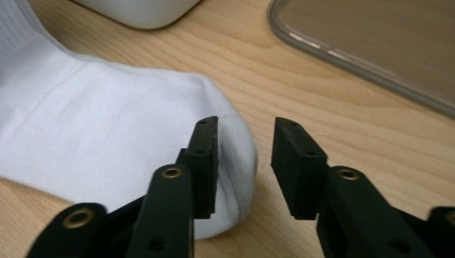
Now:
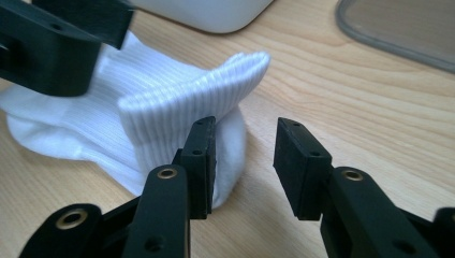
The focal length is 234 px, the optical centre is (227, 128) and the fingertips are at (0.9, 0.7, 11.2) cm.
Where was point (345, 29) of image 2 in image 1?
[274, 29]
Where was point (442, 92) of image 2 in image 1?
[357, 101]
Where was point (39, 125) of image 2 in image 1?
out of view
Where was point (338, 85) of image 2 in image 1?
[259, 90]
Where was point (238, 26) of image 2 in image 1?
[167, 21]
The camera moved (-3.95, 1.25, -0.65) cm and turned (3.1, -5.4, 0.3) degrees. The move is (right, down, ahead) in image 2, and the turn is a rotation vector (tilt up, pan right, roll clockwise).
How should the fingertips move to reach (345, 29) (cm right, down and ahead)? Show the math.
In image 1: (274, 29)
Lens distortion: small
Corrected for the turn = (274, 29) rotated by (-3.1, 5.4, -0.3) degrees = (296, 41)
Disparity in x = 296 - 345 = -49 px
Pixels from centre = 296 - 227 = 69 px
Depth = (focal length · move right - pixels from centre · move ahead) / disparity = (234 · (-3.95) - 69 · (-0.65)) / (-49) = (-924.3 - (-44.85)) / (-49) = -879.45 / (-49) = 17.9 cm
Right of the camera = (x - centre x) · depth / focal length = (345 - 227) · 17.9 / 234 = 9.0 cm
Down from the camera = (y - centre y) · depth / focal length = (29 - 128) · 17.9 / 234 = -7.6 cm
From the fingertips = (right, down, depth) - fingertips = (9.0, -7.6, 17.9) - (0.9, 0.7, 11.2) = (8.1, -8.3, 6.7) cm
If I closed now, would that point be between the fingertips? no
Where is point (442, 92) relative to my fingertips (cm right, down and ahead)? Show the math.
In image 1: (357, 101)
Lens distortion: small
Corrected for the turn = (357, 101) rotated by (-3.1, 5.4, -0.3) degrees = (387, 112)
Disparity in x = 387 - 442 = -55 px
Pixels from centre = 387 - 227 = 160 px
Depth = (focal length · move right - pixels from centre · move ahead) / disparity = (234 · (-3.95) - 160 · (-0.65)) / (-55) = (-924.3 - (-104)) / (-55) = -820.3 / (-55) = 14.9 cm
Right of the camera ≈ 13.9 cm
Down from the camera ≈ -2.3 cm
From the fingertips = (right, down, depth) - fingertips = (13.9, -2.3, 14.9) - (0.9, 0.7, 11.2) = (13.0, -3.0, 3.7) cm
If I closed now, would that point be between the fingertips? no
